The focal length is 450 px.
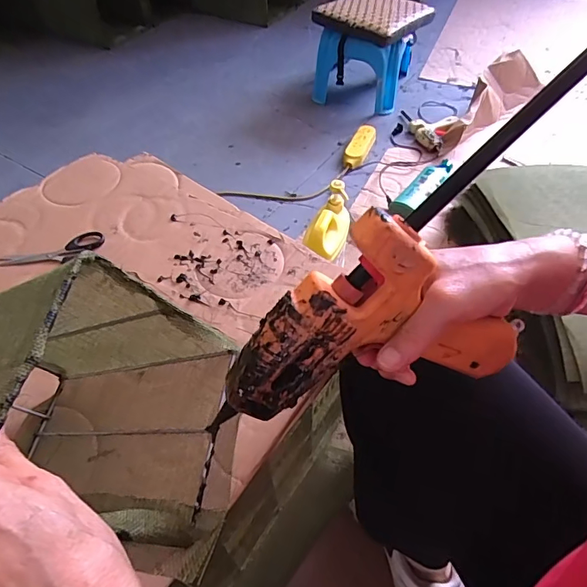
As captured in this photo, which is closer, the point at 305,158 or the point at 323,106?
the point at 305,158

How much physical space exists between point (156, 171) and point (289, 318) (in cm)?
56.3

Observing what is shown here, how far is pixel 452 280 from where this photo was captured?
0.884 feet

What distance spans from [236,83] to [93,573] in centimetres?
171.9

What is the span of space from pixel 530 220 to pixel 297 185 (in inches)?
23.32

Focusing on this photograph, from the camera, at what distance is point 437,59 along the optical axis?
1.669 meters

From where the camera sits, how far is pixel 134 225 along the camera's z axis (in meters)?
0.649

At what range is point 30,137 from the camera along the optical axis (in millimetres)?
1404

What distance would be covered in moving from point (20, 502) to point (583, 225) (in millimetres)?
1076

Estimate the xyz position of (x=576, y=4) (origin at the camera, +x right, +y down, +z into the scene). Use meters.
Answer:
(1.271, -1.298, 2.014)

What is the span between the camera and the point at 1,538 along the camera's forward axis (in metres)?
0.168

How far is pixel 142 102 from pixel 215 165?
1.532ft

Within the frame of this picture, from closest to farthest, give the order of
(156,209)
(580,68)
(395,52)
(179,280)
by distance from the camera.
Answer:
(580,68) → (179,280) → (156,209) → (395,52)

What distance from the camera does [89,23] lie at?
183.6cm

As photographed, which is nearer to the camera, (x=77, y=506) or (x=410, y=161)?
(x=77, y=506)

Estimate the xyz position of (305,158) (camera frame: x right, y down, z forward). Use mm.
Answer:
(36, -400, 1328)

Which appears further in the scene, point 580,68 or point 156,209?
point 156,209

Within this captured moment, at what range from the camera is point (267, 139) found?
1401mm

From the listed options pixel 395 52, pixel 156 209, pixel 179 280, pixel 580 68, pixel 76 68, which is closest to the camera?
pixel 580 68

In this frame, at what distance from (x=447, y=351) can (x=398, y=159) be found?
43.77 inches

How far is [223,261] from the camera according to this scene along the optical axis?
0.603 meters

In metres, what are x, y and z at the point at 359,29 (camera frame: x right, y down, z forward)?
(0.196, -0.782, 1.328)

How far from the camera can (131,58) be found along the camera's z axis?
5.800 feet
